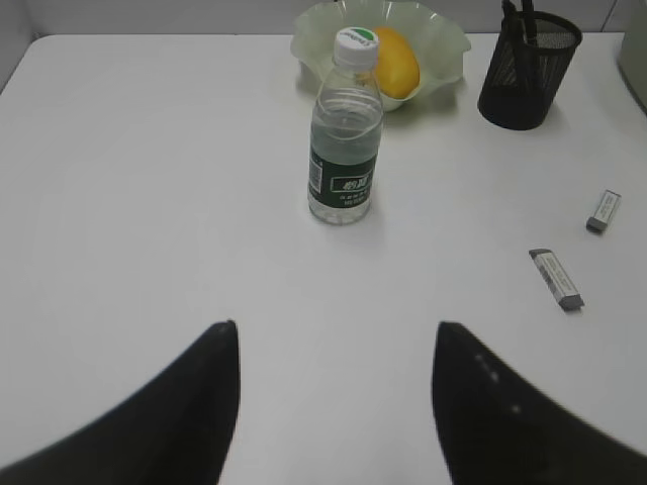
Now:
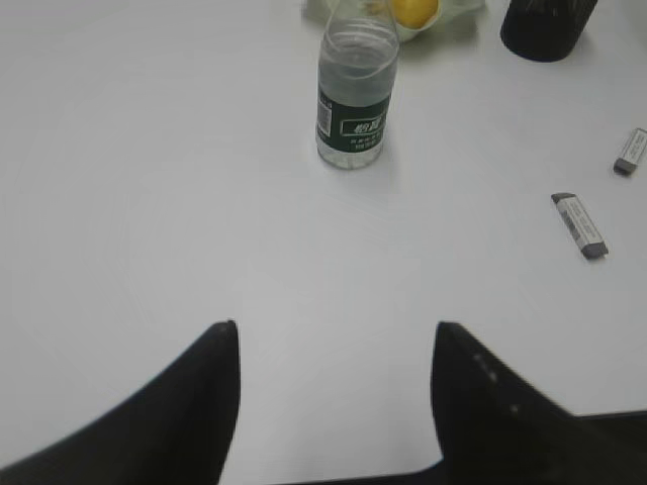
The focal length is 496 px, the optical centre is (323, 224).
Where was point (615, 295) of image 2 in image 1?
[592, 346]
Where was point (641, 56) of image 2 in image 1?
[607, 125]
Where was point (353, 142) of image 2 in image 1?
[342, 198]
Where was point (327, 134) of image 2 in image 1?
[318, 191]
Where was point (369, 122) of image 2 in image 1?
[357, 180]
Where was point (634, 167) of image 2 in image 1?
[605, 225]
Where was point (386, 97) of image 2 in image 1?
[372, 157]
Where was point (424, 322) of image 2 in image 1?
[410, 371]
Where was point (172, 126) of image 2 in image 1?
[171, 183]
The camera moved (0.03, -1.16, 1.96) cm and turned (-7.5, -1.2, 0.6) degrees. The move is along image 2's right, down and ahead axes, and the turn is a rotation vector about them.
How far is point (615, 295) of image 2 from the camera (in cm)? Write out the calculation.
In image 1: (592, 346)
Lens distortion: small
Without the rotation = (592, 346) rotated by (7.5, 1.2, -0.6) degrees = (600, 277)
Shift in y = 277 - 295 = -18 px
Pixels from centre = 277 - 224 = 53 px
Depth = (focal length × move down - pixels from centre × move ahead) / shift = (496 × (-1.16) - 53 × 1.96) / (-18) = (-575.36 - 103.88) / (-18) = -679.24 / (-18) = 37.7 cm
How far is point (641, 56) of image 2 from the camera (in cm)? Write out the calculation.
In image 1: (607, 125)
Lens distortion: small
Without the rotation = (607, 125) rotated by (7.5, 1.2, -0.6) degrees = (630, 50)
Shift in x = 630 - 641 = -11 px
Pixels from centre = 630 - 323 = 307 px
Depth = (focal length × move right - pixels from centre × move ahead) / shift = (496 × 0.03 - 307 × 1.96) / (-11) = (14.88 - 601.72) / (-11) = -586.84 / (-11) = 53.3 cm
